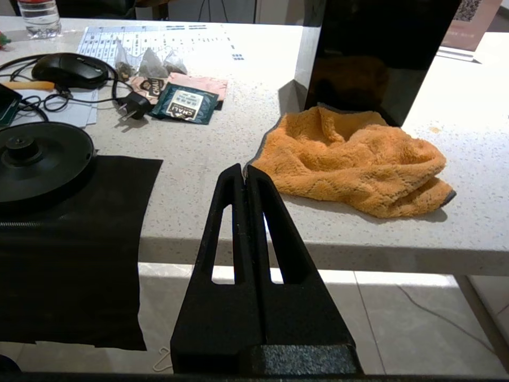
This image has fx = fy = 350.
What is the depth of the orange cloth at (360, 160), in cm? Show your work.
Physical size: about 18.2 cm
Edges: (266, 136), (442, 181)
Size in the image = sqrt((442 - 266)^2 + (181 - 136)^2) = 182 px
Distance from the camera = focal length * physical size / size in the image = 350 * 18.2 / 182 = 35.0 cm
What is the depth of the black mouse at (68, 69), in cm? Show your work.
Physical size: about 10.4 cm
Edges: (36, 63), (108, 78)
Size in the image = sqrt((108 - 36)^2 + (78 - 63)^2) = 74 px
Distance from the camera = focal length * physical size / size in the image = 350 * 10.4 / 74 = 49.2 cm
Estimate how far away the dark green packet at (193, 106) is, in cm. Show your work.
Physical size: about 7.5 cm
Edges: (158, 99), (213, 111)
Size in the image = sqrt((213 - 158)^2 + (111 - 99)^2) = 56 px
Distance from the camera = focal length * physical size / size in the image = 350 * 7.5 / 56 = 46.9 cm
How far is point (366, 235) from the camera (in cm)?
31.9
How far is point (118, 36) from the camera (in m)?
0.685
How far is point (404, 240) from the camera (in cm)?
31.6
